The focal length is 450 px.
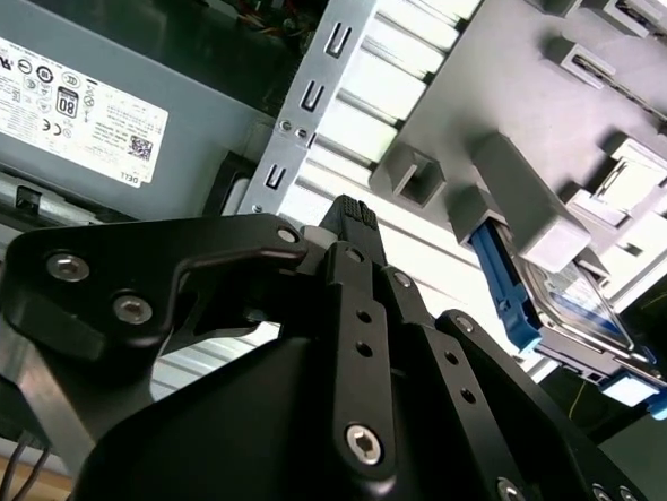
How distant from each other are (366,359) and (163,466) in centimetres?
3.9

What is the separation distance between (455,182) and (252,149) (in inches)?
8.62

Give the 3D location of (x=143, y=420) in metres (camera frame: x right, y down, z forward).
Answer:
(-0.026, 0.023, 0.060)

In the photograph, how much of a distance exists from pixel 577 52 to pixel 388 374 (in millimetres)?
294

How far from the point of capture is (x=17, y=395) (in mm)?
76

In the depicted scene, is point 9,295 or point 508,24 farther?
point 508,24

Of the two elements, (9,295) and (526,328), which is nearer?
(9,295)

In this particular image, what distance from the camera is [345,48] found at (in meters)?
0.16

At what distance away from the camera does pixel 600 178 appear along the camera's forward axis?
1.184ft

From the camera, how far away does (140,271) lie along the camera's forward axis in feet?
0.26

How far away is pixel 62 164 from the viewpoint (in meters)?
0.20

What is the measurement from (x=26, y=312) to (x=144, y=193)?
0.16 meters

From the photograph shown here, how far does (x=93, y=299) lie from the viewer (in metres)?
0.07

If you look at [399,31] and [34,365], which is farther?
[399,31]

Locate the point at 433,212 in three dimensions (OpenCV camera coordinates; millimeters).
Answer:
(86, -33, 388)

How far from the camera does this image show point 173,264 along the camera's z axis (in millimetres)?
85

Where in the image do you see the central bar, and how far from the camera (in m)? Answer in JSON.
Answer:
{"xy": [358, 291], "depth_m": 0.104}

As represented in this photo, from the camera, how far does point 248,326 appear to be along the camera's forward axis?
10.7 centimetres
